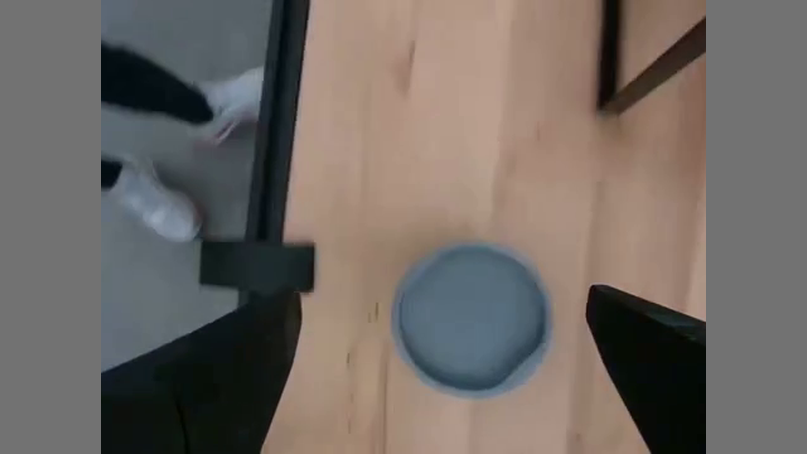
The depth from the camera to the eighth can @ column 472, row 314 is 0.170 m.
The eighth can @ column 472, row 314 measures 0.064 m across.
